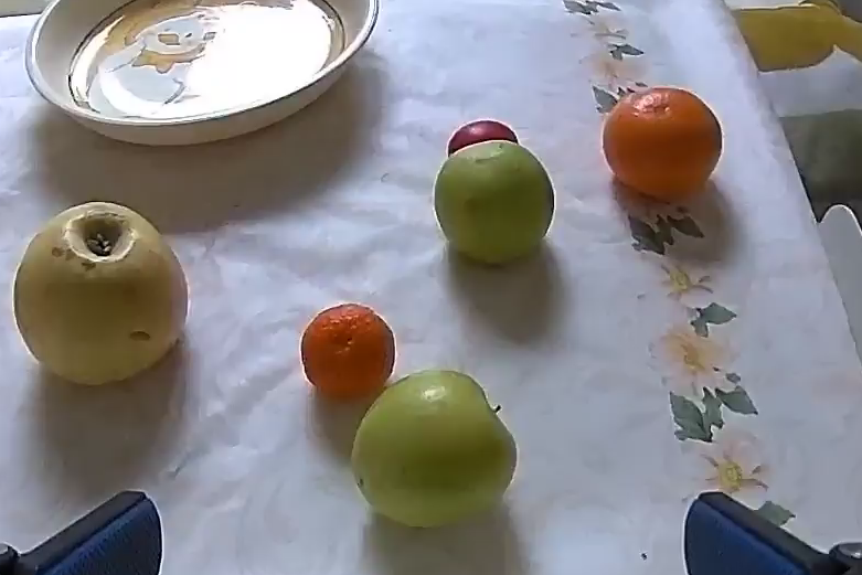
Would tapping the green apple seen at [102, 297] from the left move it closer to the middle of the image?
A) yes
B) no

A

Suppose the photo fades out column by column, beginning on the left. Is the green apple gone before the middle of the picture?
A) yes
B) no

A

